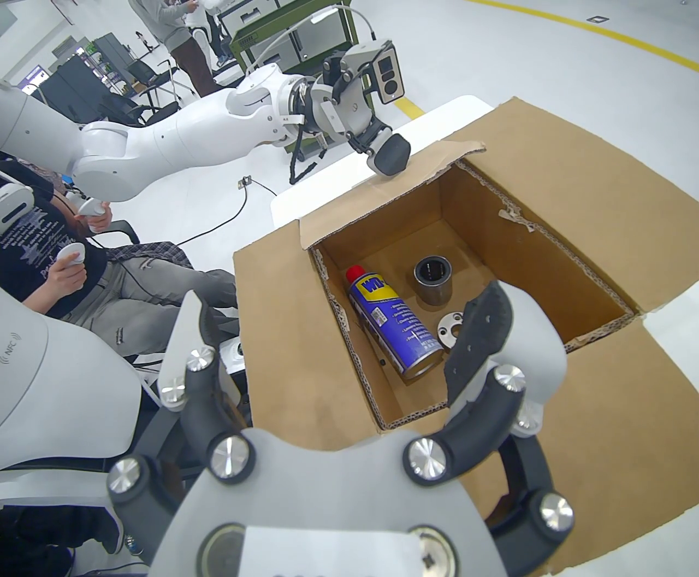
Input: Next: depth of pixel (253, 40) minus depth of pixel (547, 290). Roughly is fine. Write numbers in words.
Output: Thirty-eight inches.
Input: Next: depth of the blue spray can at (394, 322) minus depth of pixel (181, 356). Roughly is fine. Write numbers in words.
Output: Eleven inches.
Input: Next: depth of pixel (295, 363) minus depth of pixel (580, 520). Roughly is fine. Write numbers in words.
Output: Five inches.
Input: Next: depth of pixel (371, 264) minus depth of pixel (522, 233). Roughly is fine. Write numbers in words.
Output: Eight inches.
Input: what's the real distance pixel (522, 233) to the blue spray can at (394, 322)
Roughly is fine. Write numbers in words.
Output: Seven inches.
